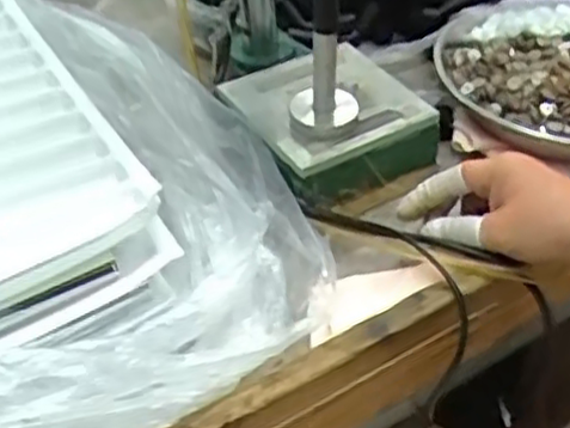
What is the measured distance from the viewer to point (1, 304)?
0.442 m

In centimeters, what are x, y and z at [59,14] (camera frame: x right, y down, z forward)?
(-16.0, -14.2, 60.1)

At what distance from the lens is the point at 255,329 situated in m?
0.486

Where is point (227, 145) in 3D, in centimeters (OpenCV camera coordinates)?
(-3.9, -4.7, 56.7)

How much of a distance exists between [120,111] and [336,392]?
22.2 centimetres

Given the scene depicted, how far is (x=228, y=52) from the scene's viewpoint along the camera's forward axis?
0.656 m

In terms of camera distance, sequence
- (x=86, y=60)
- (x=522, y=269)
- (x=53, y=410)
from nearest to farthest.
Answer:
(x=53, y=410)
(x=522, y=269)
(x=86, y=60)

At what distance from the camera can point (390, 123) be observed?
58.4 centimetres

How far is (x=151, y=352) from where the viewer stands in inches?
17.38

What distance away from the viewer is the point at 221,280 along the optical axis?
1.532 ft

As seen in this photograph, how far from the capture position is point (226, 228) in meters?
0.495

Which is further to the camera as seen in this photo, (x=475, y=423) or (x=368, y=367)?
(x=475, y=423)

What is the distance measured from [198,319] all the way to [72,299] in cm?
7.0

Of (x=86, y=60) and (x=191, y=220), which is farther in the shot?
(x=86, y=60)

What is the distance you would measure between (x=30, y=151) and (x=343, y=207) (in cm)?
21.4

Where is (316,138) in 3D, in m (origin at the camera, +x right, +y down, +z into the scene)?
(0.022, -0.052, 0.570)

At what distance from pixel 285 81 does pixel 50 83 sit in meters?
0.169

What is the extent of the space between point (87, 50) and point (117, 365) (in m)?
0.257

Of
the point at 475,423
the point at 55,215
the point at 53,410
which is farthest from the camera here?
the point at 475,423

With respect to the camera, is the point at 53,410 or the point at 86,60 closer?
the point at 53,410

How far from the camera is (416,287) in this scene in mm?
510

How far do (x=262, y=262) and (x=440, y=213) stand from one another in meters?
0.125

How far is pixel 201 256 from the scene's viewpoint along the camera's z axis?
507mm
